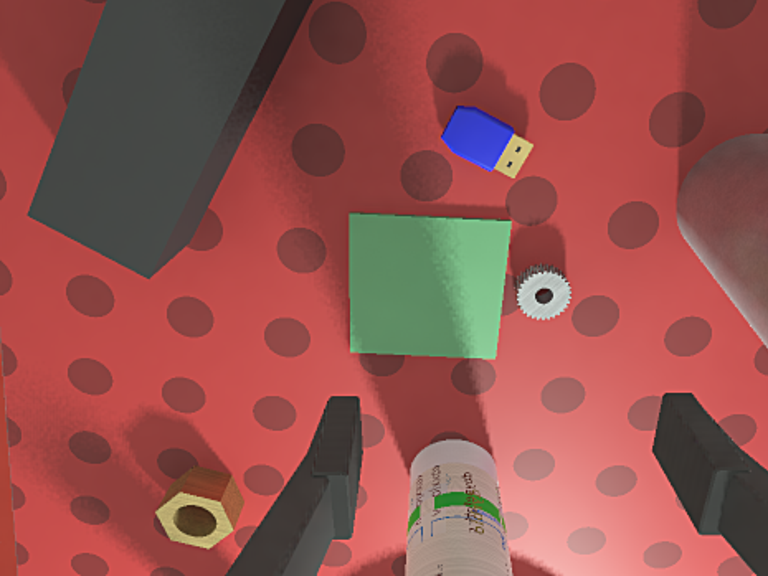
Prompt: How far from the camera would you say the plug at 486,141 is, in cm? Number only.
Response: 19.5

Prompt: In the wrist camera, up or down from the end effector centerline, how far is the block at 172,91, in cm? Number only. Count down as positive.
Response: -8.6

Prompt: Would the gripper still be short of the gear at 545,301 after advancing 3.7 centimetres in the direction it points? Write 1 for yes and 0 for no.
Response: 1

Prompt: Measure the sideways offset of the plug at 486,141 from the jaws. Report lengths in cm. Number only. Use signs: + is left.
Response: +0.1

Prompt: how far to strafe and how far to raise or lower to aim at the gear at 545,301
Report lengths in cm. Number only. Positive means left and down.
Response: [-2.6, -0.2]

